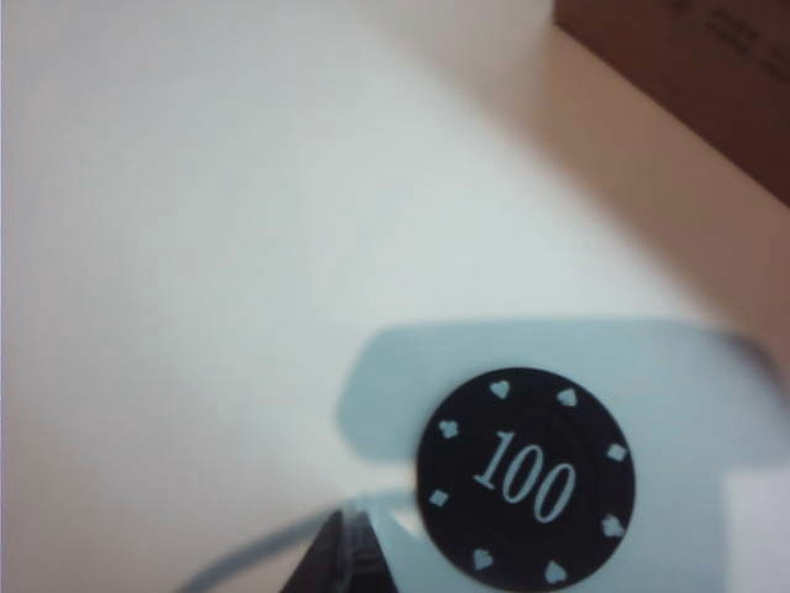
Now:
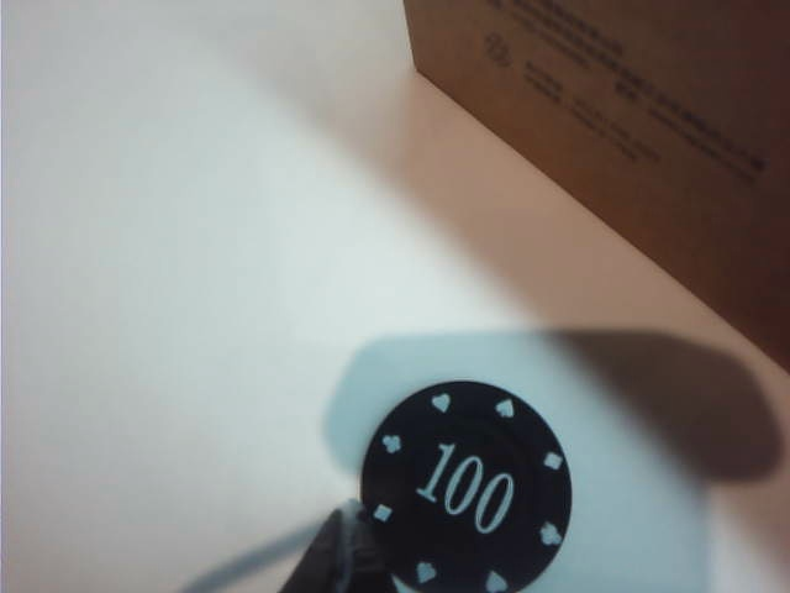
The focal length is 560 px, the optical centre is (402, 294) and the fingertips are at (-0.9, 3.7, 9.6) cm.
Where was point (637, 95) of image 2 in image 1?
out of view
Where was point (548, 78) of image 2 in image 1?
[740, 26]
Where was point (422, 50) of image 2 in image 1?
[567, 2]
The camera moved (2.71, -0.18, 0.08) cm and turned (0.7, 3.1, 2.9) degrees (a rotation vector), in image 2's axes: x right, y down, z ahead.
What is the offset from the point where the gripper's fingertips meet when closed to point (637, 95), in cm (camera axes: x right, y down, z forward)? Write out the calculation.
Same point in image 1: out of view, so can't triangulate
Depth by eye ≈ 8.3 cm
Right of the camera = (x - centre x) · depth / focal length = (637 - 402) · 8.3 / 560 = 3.5 cm
Down from the camera = (y - centre y) · depth / focal length = (95 - 294) · 8.3 / 560 = -2.9 cm
From the fingertips = (right, down, depth) - fingertips = (3.5, -2.9, 8.3) - (-0.9, 3.7, 9.6) = (4.4, -6.6, -1.3) cm
Between the fingers? no
